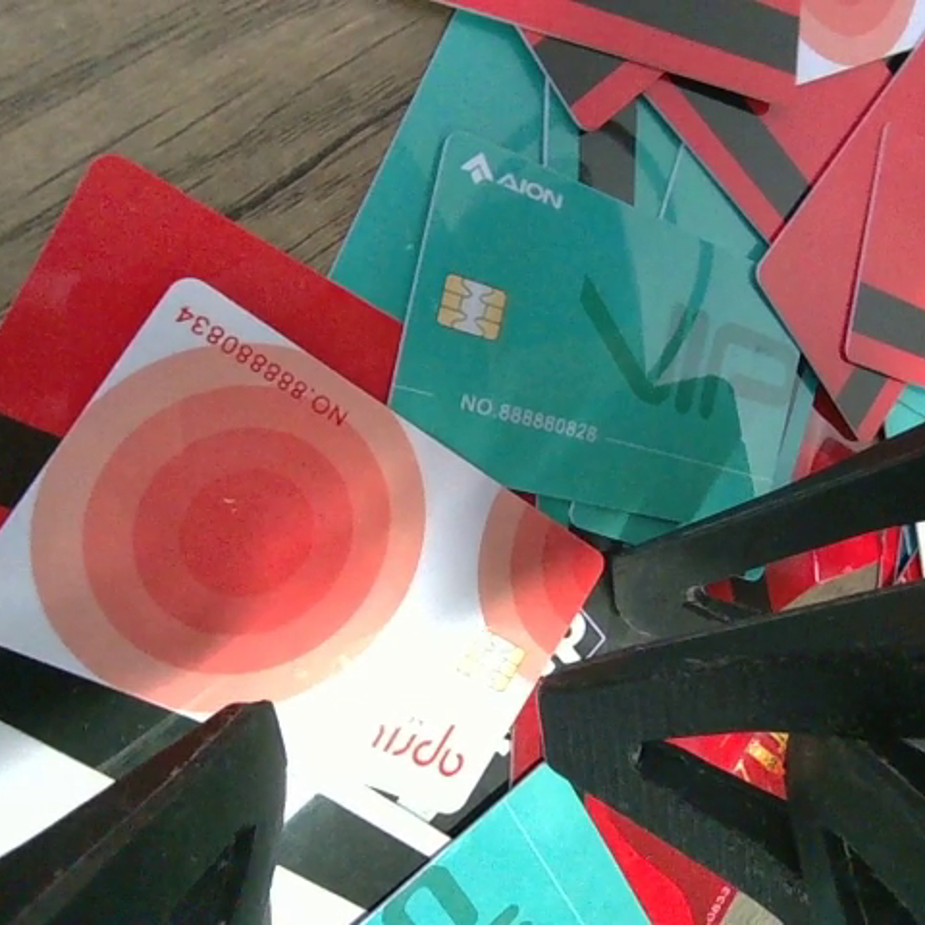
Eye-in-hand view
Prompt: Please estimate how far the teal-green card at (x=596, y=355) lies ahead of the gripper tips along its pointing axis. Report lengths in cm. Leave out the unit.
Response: 6.0

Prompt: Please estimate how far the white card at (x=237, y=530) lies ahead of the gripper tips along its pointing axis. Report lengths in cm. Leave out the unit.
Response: 2.4

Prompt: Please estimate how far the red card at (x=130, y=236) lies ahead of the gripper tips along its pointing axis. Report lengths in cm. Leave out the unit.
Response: 3.2

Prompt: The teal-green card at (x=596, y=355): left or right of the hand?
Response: right

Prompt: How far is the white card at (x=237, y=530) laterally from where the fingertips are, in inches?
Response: left 1.7

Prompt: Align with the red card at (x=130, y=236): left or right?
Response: left

